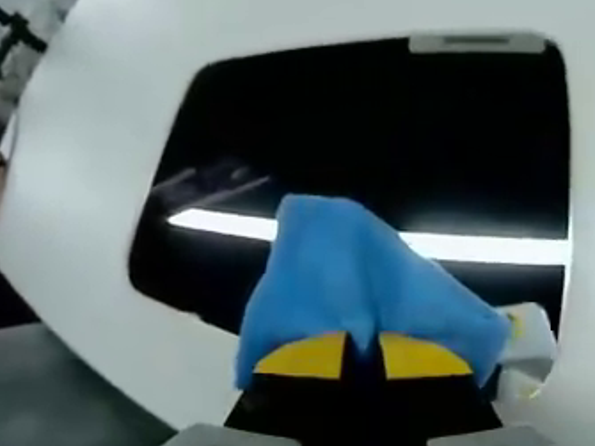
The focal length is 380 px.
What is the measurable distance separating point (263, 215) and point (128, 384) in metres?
0.141

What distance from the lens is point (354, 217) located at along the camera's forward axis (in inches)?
5.12

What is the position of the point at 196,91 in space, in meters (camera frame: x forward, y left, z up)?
(0.240, 0.072, 0.088)

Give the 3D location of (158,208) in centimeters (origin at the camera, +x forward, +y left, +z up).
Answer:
(22.1, 8.6, 0.7)

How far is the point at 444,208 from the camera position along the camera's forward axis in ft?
0.446

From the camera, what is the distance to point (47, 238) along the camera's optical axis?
1.022 ft

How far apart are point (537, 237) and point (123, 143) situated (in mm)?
291

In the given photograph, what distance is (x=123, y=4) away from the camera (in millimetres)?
428

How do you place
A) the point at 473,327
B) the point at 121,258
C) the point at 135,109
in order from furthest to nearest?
the point at 135,109 > the point at 121,258 > the point at 473,327

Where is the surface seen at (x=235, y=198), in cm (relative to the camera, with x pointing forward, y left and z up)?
(19.1, 3.2, 1.2)

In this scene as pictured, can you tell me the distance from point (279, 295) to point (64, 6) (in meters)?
5.180

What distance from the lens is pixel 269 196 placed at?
0.592 ft

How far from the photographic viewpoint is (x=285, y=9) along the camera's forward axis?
0.762ft

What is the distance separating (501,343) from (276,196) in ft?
0.387

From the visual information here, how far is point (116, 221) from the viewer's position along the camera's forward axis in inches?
9.86

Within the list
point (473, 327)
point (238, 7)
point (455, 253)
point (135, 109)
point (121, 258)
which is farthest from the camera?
point (135, 109)

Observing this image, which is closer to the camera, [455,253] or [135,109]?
[455,253]

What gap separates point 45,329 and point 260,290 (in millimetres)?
269

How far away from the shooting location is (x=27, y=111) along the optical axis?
1.698 feet

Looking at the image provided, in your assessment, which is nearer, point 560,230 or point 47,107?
point 560,230

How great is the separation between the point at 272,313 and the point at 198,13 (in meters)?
0.285

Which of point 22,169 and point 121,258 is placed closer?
point 121,258

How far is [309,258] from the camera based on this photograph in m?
0.130
